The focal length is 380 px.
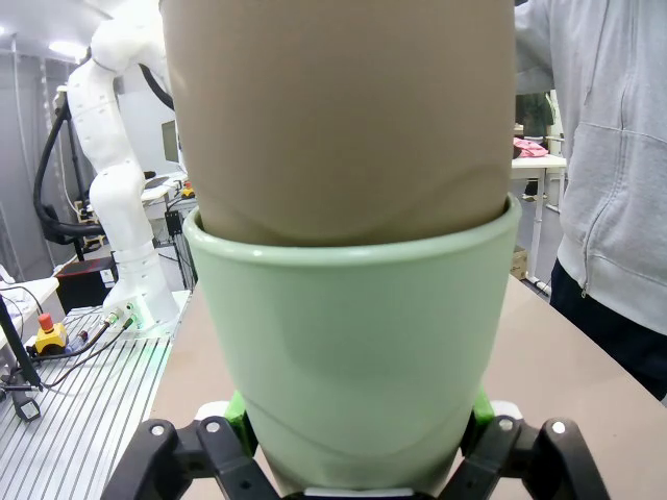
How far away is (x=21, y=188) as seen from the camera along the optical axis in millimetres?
2917

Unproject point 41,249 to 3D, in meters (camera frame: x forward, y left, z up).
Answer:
(3.233, 3.216, 0.127)

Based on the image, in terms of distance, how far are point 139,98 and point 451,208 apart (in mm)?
4125

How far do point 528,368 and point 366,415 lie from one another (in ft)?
1.43

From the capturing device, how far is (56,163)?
3584mm

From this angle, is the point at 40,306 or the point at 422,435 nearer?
the point at 422,435

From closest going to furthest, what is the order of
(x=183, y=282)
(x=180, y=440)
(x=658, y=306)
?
(x=180, y=440), (x=658, y=306), (x=183, y=282)

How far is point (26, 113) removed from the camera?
2934mm

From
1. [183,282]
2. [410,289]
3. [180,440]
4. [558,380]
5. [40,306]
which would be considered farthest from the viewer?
[183,282]

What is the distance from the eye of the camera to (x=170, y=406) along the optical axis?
0.42 meters

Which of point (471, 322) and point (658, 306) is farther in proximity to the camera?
point (658, 306)

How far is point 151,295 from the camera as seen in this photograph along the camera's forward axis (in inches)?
33.24

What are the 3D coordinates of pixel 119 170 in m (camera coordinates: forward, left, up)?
(0.718, 0.473, 0.200)

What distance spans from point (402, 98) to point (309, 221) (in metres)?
0.02

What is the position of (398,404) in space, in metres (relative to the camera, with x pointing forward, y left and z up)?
(0.073, -0.013, -0.030)

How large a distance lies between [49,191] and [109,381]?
4.09 meters

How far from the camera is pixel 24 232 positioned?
2952mm

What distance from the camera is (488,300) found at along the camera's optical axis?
70 mm

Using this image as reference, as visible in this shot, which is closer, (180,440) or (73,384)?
(180,440)

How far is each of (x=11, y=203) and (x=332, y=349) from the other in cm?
426.7

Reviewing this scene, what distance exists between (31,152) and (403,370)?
470.9 cm

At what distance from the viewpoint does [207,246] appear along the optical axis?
2.59 inches

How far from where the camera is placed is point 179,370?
0.49 m
